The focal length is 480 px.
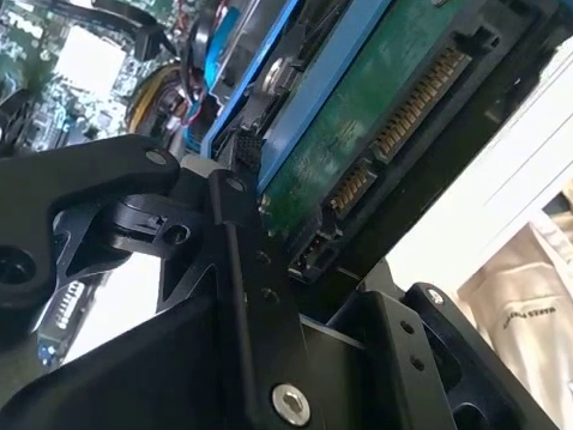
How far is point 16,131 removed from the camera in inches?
14.41

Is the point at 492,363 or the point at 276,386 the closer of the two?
the point at 276,386

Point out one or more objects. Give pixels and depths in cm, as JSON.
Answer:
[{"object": "bare circuit board", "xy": [367, 95], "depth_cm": 10.7}]

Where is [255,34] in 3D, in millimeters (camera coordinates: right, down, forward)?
(-16, -96, 246)

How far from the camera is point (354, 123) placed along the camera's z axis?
0.108 meters

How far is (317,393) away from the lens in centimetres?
6.9

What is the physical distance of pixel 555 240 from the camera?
68.3cm

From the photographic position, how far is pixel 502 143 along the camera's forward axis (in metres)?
0.456

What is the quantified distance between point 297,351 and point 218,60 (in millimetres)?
236

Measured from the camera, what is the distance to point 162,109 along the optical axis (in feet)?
1.248

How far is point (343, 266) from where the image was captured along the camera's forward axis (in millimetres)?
110

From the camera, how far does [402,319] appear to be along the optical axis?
0.323ft

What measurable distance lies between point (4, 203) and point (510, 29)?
0.090 m

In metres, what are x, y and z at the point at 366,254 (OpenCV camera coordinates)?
(0.018, 0.009, 0.108)

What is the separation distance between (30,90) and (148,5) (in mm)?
124

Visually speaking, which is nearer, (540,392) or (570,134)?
(570,134)

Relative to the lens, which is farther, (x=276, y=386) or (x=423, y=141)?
(x=423, y=141)
